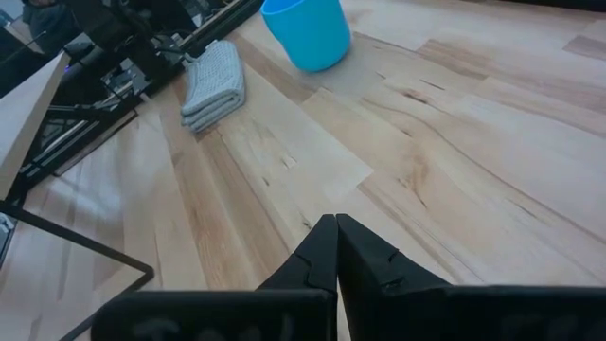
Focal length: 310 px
is the folded grey cloth located at column 216, row 80 on the gripper's right side
Answer: No
What is the current distance between the fingertips and the blue mug located at column 308, row 27?
Answer: 0.291 m
if the hand moves 0.23 m straight ahead, does it still fall short of the folded grey cloth located at column 216, row 80
Answer: Yes
